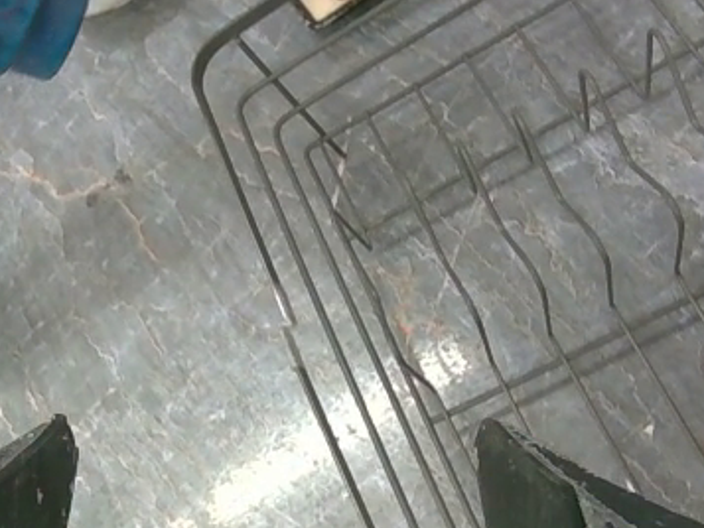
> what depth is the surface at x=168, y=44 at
Around 53.5 cm
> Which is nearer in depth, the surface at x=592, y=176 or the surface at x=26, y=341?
The surface at x=592, y=176
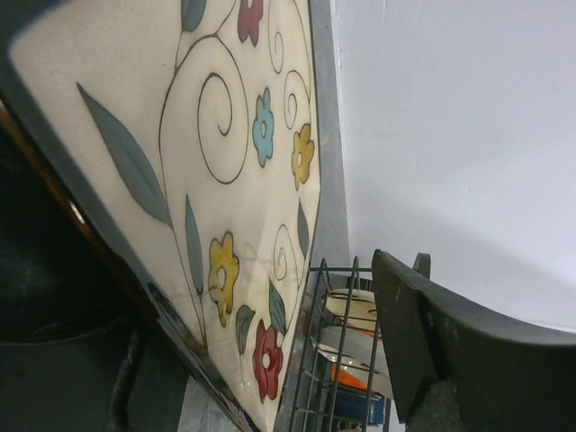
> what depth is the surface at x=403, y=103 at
Around 45.1 cm
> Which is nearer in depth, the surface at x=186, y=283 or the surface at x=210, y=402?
The surface at x=186, y=283
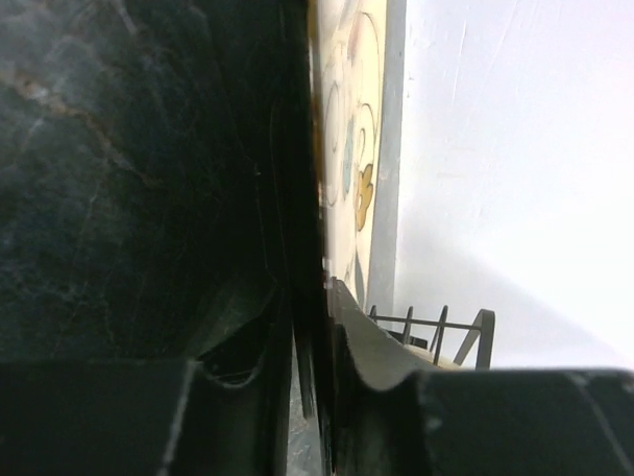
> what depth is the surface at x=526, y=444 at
Around 3.0 cm
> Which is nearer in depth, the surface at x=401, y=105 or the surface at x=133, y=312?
The surface at x=133, y=312
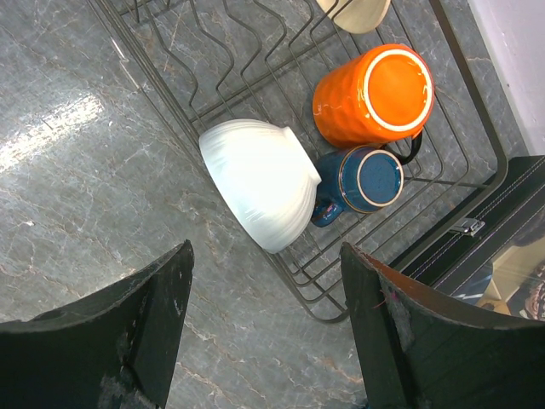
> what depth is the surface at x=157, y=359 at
Around 10.2 cm
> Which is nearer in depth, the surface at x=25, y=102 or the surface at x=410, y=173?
The surface at x=25, y=102
